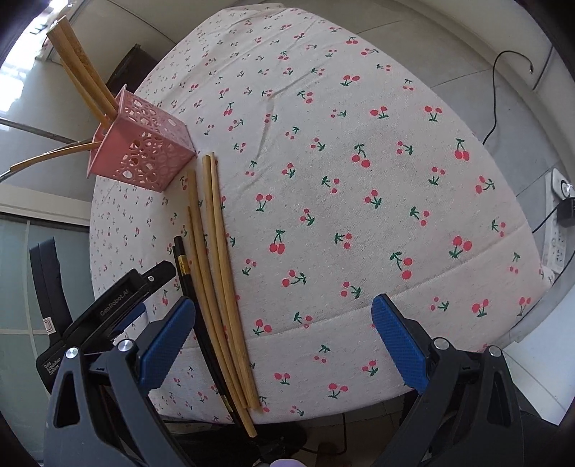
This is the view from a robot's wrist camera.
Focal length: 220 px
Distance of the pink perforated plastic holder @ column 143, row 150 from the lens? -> The depth is 0.171 meters.
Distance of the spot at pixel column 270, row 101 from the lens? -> The depth is 0.180 meters.
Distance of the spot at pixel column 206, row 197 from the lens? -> The depth is 0.191 meters.
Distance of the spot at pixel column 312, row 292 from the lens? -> The depth is 0.147 meters.
